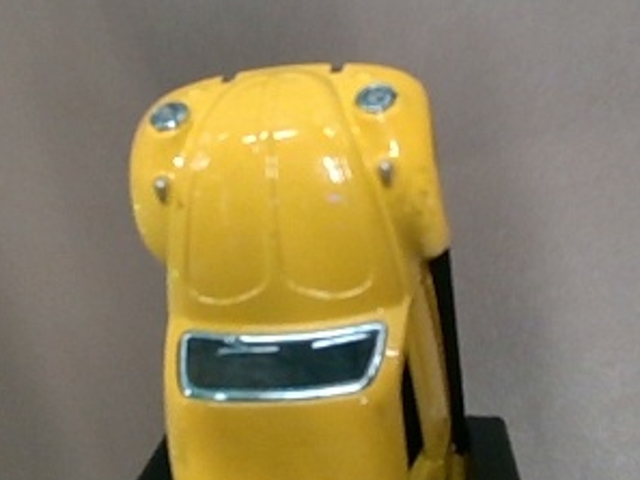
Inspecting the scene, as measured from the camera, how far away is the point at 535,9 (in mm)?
223

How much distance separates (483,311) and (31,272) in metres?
0.138

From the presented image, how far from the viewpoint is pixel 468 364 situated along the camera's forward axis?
25.8cm

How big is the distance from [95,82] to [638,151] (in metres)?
0.157

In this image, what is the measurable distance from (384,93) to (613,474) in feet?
0.633

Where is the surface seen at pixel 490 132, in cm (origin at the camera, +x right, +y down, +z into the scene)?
(4.9, -3.1, 23.5)

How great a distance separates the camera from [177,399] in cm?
12.1

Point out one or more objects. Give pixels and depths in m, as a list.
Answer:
- yellow beetle car (289, 362): 0.117 m

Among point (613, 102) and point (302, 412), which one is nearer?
point (302, 412)

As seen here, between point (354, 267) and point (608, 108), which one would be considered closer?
point (354, 267)

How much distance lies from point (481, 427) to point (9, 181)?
16.5 cm

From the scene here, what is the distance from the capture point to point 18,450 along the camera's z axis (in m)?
0.283

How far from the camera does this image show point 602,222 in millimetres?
240

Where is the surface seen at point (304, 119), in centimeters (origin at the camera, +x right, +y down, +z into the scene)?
(-0.2, -1.7, 11.8)

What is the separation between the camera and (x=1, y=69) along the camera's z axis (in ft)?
0.797

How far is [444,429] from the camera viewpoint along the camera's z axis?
13.5cm

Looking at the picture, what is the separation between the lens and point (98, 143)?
0.811 ft

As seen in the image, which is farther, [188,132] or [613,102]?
[613,102]
